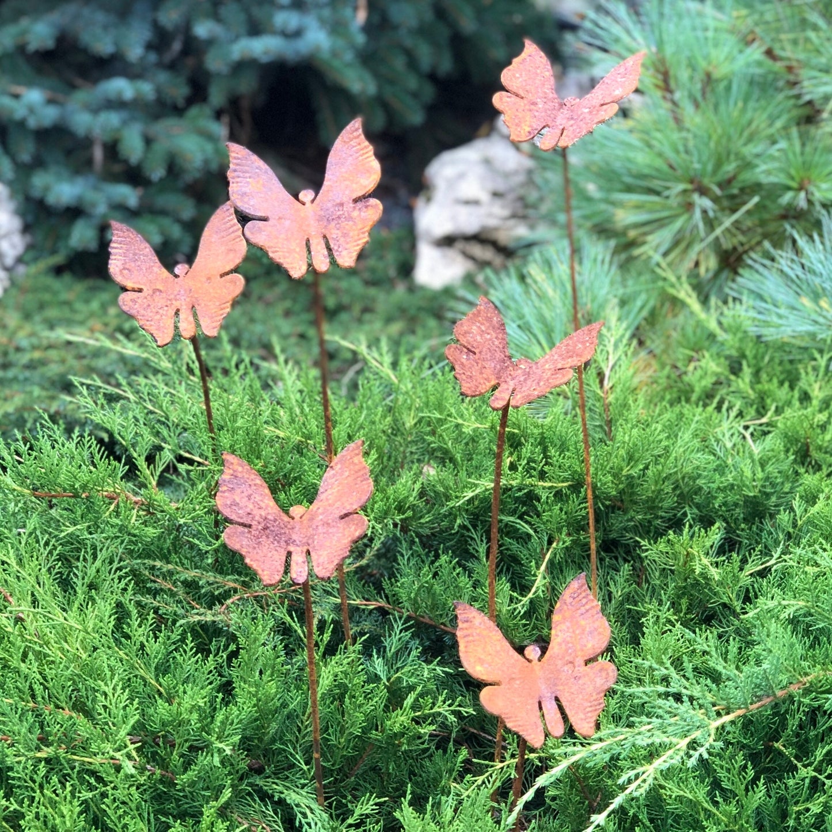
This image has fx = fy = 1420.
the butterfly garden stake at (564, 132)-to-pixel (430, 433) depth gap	17.7 cm
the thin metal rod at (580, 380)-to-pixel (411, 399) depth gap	13.7 cm
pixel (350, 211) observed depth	77.5 cm
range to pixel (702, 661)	85.5 cm
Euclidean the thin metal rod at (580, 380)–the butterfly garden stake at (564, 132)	15.4 cm
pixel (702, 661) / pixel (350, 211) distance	34.2 cm
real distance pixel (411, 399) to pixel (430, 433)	2.8 cm
